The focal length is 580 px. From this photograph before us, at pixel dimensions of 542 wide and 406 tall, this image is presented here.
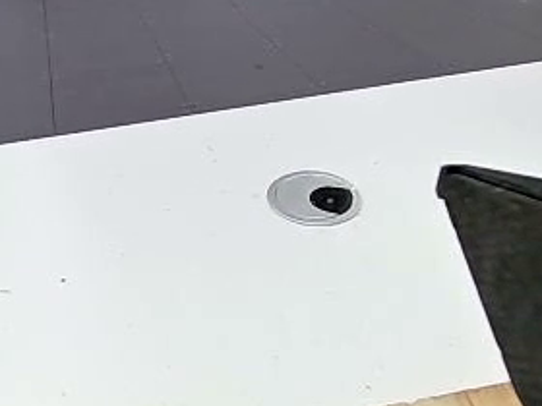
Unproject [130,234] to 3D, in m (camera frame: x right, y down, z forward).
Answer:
(-0.093, 0.021, 0.381)

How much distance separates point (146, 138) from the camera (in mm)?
494

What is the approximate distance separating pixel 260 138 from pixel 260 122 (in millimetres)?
30

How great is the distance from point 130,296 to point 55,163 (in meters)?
0.178

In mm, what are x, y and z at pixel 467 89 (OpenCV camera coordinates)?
(184, -108, 577)

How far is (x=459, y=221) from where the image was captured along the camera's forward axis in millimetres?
99

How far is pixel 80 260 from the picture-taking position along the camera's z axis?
35.9 centimetres

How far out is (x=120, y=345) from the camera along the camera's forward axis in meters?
0.302

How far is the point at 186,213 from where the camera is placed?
40.3 cm

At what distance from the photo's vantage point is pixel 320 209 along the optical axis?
1.344ft

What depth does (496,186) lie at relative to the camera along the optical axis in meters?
0.088

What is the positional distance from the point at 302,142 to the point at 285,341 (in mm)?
216

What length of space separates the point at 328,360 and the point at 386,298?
57 mm

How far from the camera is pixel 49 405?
0.271m

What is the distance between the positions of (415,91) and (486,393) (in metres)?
0.374

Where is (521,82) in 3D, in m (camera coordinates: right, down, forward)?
(0.239, -0.118, 0.595)

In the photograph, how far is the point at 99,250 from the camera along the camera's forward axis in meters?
0.369
